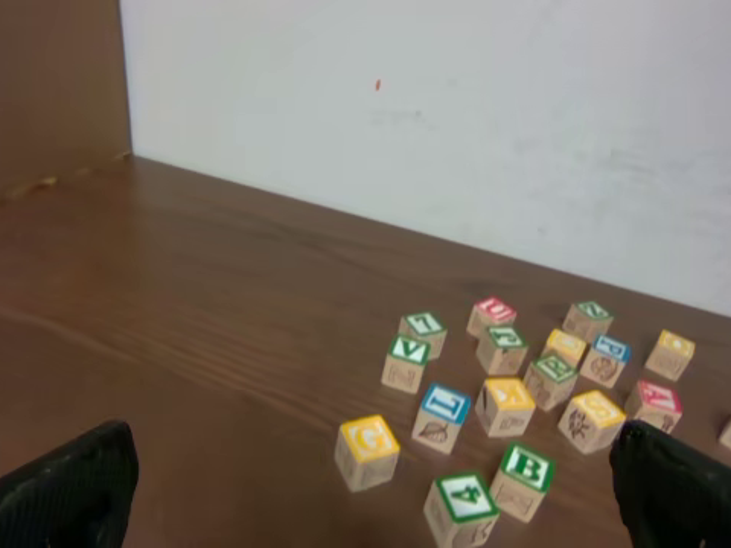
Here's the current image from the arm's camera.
Prompt: Estimate the straight-line distance from the gripper tips to the yellow-topped cube at <369, 448>.
Response: 218 millimeters

Prompt: Is the green-lettered cube at <460, 504> left or right of the gripper, and by how much?
Response: Right: 51 millimeters

Prompt: Compute the distance along the gripper's forward axis from the finger tips to the green-lettered cube at <460, 504>.
Response: 122 millimeters

